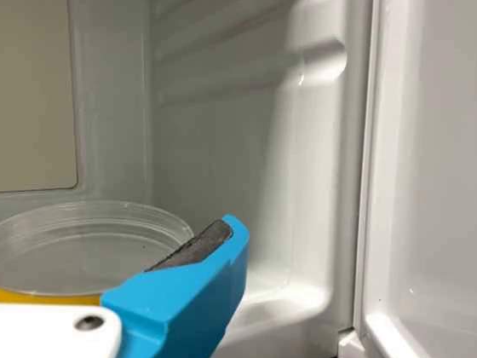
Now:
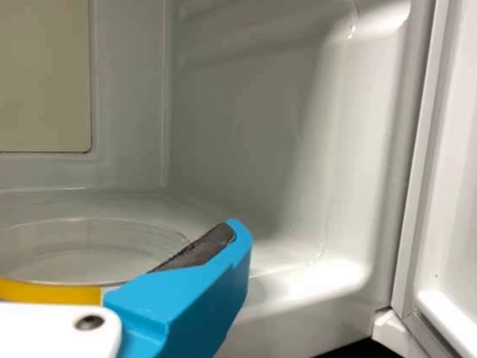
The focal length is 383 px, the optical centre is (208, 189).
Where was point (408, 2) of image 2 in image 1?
[344, 55]
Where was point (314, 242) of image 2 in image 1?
[283, 269]
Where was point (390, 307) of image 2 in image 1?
[352, 328]
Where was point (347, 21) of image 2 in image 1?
[296, 70]
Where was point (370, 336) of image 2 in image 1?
[335, 356]
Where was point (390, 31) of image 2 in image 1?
[332, 80]
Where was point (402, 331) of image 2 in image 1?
[362, 350]
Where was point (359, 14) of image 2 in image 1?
[306, 63]
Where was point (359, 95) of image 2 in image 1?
[311, 136]
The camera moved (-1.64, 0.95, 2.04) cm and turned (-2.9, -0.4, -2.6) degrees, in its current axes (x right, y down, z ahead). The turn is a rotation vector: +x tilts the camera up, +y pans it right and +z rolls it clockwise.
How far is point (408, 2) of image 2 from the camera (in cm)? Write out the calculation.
In image 1: (344, 55)
Lens distortion: small
With the camera's turn undone = (344, 55) rotated by (2.9, 0.4, 2.6) degrees = (356, 39)
Parallax in x = 356 - 408 = -52 px
Pixels from centre = 356 - 208 = 148 px
Depth = (focal length * move right - pixels from centre * move ahead) / parallax = (383 * (-1.64) - 148 * 2.04) / (-52) = (-628.12 - 301.92) / (-52) = -930.04 / (-52) = 17.9 cm
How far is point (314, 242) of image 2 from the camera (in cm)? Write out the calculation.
In image 1: (283, 269)
Lens distortion: small
With the camera's turn undone = (283, 269) rotated by (2.9, 0.4, 2.6) degrees = (282, 252)
Parallax in x = 282 - 314 = -32 px
Pixels from centre = 282 - 208 = 74 px
Depth = (focal length * move right - pixels from centre * move ahead) / parallax = (383 * (-1.64) - 74 * 2.04) / (-32) = (-628.12 - 150.96) / (-32) = -779.08 / (-32) = 24.3 cm
